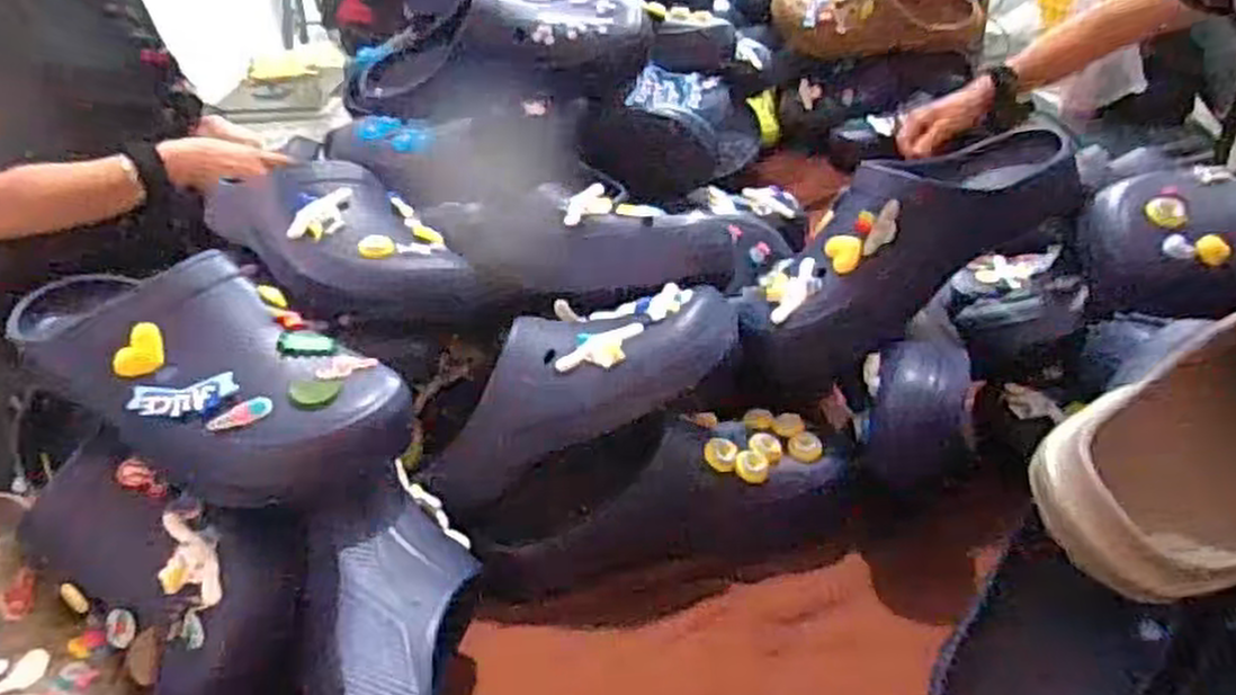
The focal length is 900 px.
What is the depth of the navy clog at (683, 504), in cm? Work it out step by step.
Endpoints: (470, 534), (849, 462)
Real size ≈ 27.2 cm
Size in the image = √((849 - 470)² + (534 - 462)²) = 386 px
Depth = focal length · real size / size in the image = 900 · 27.2 / 386 = 63.4 cm
